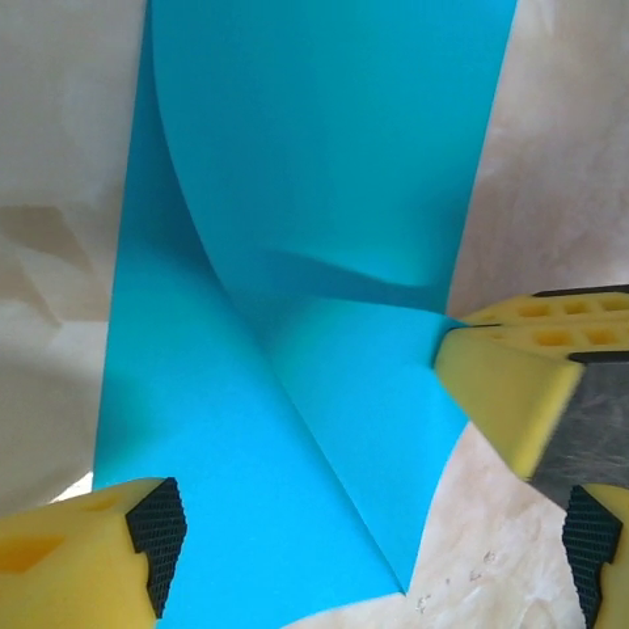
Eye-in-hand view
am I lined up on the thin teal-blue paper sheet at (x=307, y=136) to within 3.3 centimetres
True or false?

false

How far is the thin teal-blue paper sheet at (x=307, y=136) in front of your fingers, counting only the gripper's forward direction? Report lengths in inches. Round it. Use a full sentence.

Along where the gripper points, the separation between its tips and the thin teal-blue paper sheet at (x=307, y=136) is 2 inches.

